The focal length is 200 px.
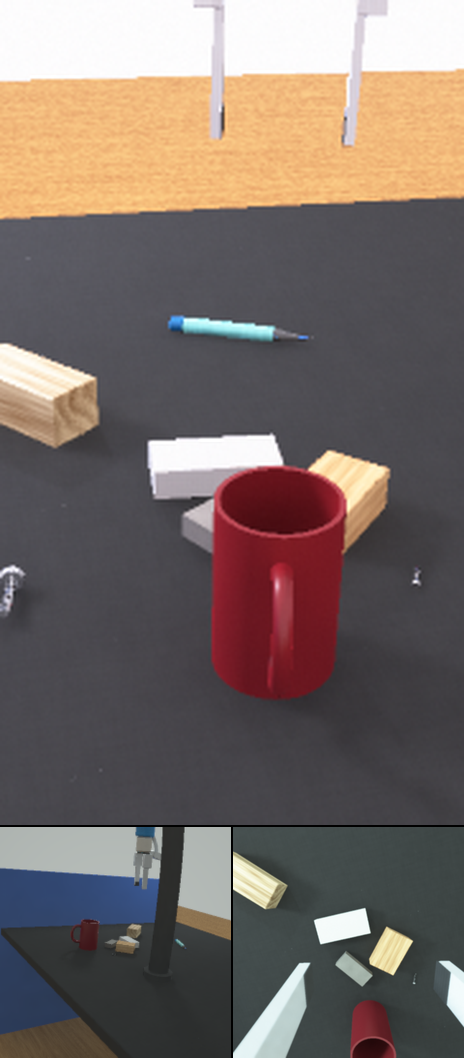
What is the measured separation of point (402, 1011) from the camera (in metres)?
0.378

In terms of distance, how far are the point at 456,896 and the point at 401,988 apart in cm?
18.9

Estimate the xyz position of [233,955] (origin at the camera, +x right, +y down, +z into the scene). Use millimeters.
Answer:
(-214, 24, 371)

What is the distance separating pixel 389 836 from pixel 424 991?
0.922 feet

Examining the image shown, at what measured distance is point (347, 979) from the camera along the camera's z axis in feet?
1.212

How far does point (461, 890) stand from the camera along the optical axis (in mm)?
323

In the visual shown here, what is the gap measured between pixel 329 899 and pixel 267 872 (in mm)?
111

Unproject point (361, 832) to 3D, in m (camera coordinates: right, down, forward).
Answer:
(0.021, -0.176, 0.313)

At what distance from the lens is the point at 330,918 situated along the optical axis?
12.72 inches

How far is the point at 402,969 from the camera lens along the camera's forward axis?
35.9 cm

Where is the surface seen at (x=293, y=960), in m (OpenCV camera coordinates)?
(-0.101, 0.033, 0.367)

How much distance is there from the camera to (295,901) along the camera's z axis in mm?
343

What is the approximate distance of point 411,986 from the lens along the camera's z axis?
36.6cm

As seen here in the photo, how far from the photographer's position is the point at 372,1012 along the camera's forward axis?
1.106 feet

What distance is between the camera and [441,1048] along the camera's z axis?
1.284ft
